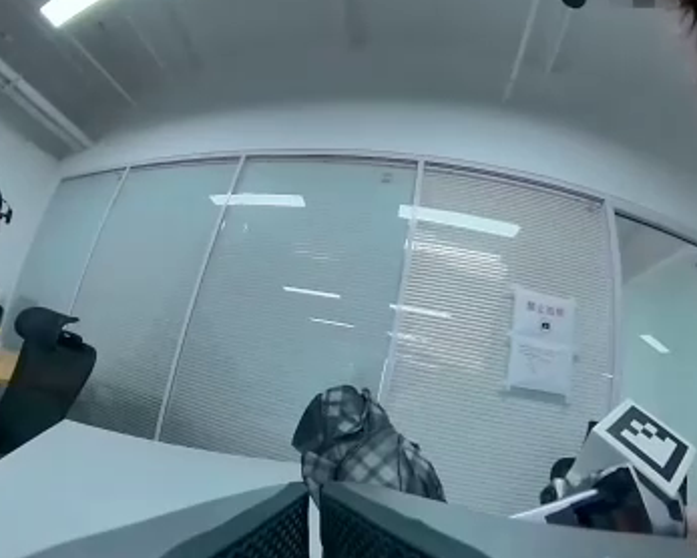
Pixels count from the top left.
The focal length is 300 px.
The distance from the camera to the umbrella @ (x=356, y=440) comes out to 0.6 ft.
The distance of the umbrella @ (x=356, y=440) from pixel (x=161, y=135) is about 9.2 ft.
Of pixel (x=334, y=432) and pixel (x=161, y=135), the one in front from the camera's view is pixel (x=334, y=432).
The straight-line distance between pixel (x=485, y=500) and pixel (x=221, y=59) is 12.2 ft.
